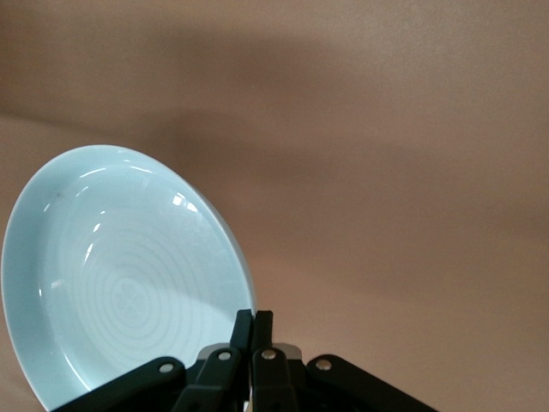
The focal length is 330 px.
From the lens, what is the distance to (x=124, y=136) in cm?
36.9

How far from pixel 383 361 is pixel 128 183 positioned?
44.6 centimetres

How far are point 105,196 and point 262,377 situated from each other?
0.425ft

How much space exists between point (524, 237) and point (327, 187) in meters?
0.23

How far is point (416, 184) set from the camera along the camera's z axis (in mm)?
352

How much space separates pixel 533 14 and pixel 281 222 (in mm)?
298

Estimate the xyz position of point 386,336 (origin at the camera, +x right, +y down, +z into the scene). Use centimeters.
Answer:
(15.0, 17.7, 45.2)

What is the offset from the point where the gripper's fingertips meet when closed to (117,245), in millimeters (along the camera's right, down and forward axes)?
(-77, -38, 20)

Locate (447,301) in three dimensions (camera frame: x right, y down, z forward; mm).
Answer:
(214, 118, 414)

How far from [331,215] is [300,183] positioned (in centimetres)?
5.3

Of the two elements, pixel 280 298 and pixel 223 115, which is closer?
pixel 223 115

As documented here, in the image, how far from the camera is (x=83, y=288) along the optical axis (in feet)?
0.64

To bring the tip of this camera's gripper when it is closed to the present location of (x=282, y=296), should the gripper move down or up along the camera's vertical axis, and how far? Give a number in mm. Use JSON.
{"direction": "down", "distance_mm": 59}

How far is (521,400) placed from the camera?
0.47 metres

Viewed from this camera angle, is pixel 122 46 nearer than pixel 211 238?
No

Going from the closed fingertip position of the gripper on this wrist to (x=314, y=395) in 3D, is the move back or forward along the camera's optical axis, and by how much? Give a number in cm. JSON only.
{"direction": "back", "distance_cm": 5.7}

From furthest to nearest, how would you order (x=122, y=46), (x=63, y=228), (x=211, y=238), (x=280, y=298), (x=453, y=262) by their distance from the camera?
(x=280, y=298) > (x=453, y=262) > (x=122, y=46) > (x=63, y=228) > (x=211, y=238)

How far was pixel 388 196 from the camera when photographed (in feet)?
1.19

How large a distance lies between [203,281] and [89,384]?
4.23 inches

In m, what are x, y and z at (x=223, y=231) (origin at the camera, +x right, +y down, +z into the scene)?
(-0.025, 0.011, 0.157)

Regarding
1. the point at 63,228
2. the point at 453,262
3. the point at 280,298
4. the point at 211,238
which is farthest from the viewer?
the point at 280,298

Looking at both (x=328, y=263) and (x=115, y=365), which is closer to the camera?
(x=115, y=365)

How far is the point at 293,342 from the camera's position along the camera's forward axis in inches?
18.81

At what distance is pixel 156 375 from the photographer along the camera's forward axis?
0.342 ft

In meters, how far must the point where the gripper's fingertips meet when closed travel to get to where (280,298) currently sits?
0.29

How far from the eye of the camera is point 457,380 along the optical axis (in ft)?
1.55

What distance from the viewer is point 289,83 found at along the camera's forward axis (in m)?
0.32
